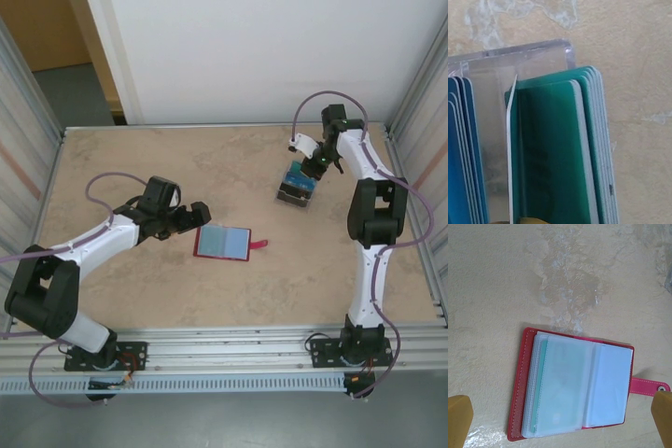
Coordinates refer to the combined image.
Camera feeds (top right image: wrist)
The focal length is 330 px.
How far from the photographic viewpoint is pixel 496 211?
16.2 centimetres

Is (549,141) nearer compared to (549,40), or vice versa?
(549,141)

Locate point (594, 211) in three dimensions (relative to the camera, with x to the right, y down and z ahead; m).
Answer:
(0.009, 0.028, 0.094)

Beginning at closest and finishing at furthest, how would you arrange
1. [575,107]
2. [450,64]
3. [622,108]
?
[575,107], [450,64], [622,108]

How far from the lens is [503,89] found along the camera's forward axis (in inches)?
6.46

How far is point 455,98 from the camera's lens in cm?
10.4

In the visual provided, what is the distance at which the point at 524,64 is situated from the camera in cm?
16.5

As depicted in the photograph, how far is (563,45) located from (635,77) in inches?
1.59

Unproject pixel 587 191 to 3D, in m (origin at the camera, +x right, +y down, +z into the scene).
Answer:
(0.007, 0.022, 0.093)

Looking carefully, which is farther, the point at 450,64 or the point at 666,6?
the point at 666,6

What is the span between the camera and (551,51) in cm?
16.5

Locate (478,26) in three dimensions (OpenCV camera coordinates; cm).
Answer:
(-4.0, -4.2, 15.8)

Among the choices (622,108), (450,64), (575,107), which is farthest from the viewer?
(622,108)

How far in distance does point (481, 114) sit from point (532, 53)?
0.040 m

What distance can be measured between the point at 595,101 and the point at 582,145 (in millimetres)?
13

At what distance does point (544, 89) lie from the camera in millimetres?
108

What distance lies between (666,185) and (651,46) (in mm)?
73

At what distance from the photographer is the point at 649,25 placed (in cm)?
17.5

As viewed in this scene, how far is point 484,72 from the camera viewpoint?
16.3 centimetres

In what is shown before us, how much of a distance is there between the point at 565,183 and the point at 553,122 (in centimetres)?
1.9

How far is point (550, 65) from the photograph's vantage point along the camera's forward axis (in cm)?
16.5
